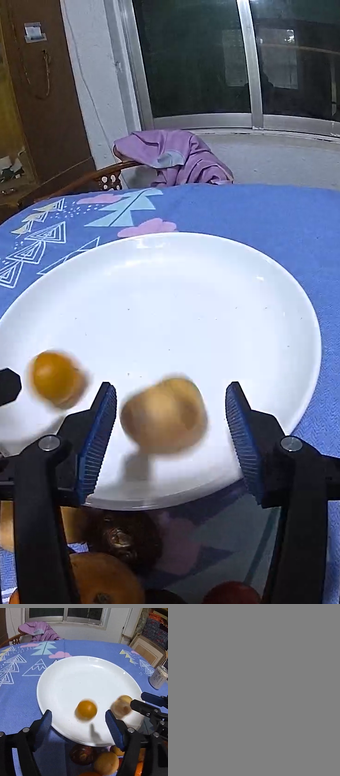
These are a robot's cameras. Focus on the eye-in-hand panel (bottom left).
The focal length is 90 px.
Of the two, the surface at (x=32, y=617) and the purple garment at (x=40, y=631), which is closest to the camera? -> The purple garment at (x=40, y=631)
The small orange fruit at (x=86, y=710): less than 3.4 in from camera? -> Nope
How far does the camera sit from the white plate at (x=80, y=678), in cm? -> 25.2 cm
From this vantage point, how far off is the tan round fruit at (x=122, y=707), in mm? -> 173 mm
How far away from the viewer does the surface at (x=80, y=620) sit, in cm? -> 103.6 cm
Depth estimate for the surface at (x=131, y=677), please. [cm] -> 25.5 cm
